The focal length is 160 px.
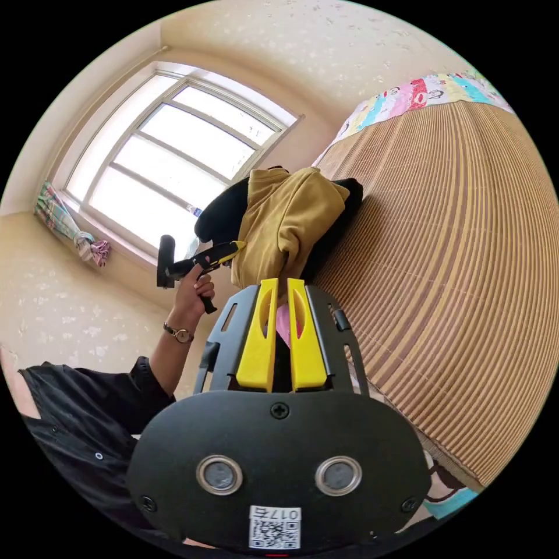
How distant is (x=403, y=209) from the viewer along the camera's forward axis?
0.789 feet

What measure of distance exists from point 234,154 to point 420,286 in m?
1.745

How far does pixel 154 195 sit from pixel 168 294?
95.3cm

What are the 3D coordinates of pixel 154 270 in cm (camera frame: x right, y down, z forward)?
(-110.5, -13.0, 122.5)

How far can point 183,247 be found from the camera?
138.2 cm

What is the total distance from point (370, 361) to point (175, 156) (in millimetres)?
1915

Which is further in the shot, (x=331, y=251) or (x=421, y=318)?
(x=331, y=251)

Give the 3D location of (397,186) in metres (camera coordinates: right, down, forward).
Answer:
(0.272, -0.222, 0.271)

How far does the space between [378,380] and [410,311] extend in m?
0.102

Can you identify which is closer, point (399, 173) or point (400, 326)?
point (400, 326)

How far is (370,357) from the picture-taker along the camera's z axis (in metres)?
0.197

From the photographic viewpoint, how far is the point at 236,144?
1.202 meters

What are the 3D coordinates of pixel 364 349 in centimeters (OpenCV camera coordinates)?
(12.8, 9.4, 21.1)

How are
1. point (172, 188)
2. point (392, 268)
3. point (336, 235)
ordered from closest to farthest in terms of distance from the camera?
point (392, 268)
point (336, 235)
point (172, 188)

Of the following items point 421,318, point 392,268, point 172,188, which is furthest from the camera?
point 172,188

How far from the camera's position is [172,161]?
1080mm

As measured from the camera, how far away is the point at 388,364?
0.561ft

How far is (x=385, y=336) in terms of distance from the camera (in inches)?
7.63

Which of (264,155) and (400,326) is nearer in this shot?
(400,326)

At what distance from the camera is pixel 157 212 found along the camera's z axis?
47.55 inches

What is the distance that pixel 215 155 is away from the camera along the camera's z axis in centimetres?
119.5

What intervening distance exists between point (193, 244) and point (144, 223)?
0.585m

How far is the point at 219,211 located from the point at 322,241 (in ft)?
1.155
